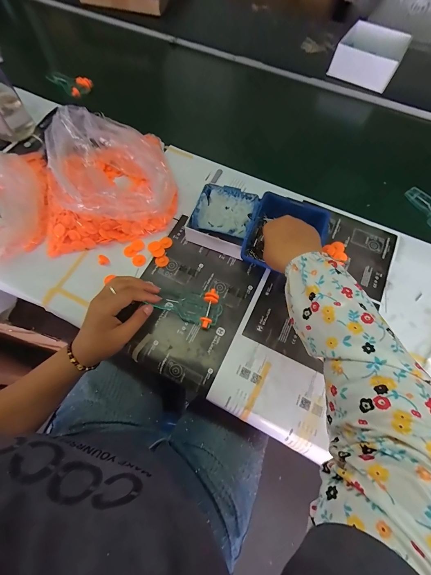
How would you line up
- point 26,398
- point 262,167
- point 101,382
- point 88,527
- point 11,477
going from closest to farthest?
point 88,527 < point 11,477 < point 26,398 < point 101,382 < point 262,167

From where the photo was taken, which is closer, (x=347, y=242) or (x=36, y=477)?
(x=36, y=477)

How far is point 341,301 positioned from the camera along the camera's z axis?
0.867ft

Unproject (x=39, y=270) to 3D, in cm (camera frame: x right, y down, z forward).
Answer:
(-31.2, -2.9, 45.9)

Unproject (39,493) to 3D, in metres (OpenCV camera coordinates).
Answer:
(-0.139, 0.162, 0.205)

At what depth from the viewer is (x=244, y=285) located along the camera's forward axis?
1.412 feet

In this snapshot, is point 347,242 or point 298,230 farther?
point 347,242

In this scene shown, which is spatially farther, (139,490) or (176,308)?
(176,308)

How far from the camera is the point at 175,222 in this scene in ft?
1.558

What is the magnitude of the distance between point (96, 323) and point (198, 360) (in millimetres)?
150

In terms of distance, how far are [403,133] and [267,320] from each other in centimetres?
70.0

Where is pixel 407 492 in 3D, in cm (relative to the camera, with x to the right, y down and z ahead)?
(12.4, 13.2, 16.8)

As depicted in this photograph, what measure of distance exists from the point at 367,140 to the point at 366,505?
2.950 feet

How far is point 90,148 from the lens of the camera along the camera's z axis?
50.3cm

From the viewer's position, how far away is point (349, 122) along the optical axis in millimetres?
769

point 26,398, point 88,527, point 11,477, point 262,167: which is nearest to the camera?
point 88,527

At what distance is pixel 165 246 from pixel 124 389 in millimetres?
291

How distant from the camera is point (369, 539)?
0.152 m

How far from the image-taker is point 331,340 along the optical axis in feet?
0.832

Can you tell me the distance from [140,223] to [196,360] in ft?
0.827

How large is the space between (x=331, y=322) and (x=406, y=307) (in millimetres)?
253

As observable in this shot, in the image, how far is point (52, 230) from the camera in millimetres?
450

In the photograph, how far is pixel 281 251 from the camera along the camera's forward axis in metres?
0.367
